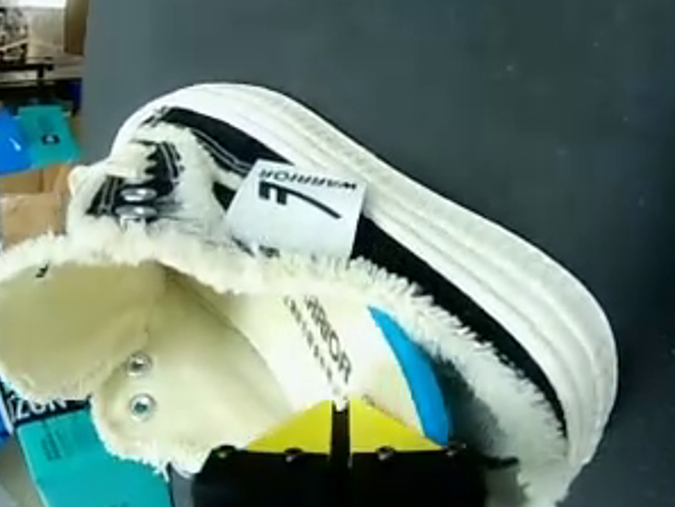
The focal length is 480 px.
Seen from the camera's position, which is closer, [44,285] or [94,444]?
[44,285]

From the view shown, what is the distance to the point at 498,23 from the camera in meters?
0.123

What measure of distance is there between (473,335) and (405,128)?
0.276 ft

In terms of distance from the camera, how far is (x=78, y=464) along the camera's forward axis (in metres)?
0.384

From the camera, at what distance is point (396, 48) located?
5.99 inches

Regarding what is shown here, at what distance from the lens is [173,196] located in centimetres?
13.4

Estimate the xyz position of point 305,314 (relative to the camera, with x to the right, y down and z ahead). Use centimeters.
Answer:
(-0.8, 1.6, 12.5)

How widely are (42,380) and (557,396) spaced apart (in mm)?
151

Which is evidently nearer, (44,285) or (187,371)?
(44,285)

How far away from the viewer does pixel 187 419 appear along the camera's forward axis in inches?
5.92

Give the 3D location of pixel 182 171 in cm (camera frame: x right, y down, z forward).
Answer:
(-5.1, -2.6, 15.0)

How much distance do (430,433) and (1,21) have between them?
13.338ft

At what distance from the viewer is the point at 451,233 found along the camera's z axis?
0.429 ft

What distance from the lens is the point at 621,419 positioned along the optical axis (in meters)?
0.117

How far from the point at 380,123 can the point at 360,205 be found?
0.051 meters

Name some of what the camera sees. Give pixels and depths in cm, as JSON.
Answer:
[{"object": "teal box", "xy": [82, 467], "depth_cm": 38.6}]

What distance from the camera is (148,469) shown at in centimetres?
44.5

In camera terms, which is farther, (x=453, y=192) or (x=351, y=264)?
(x=453, y=192)
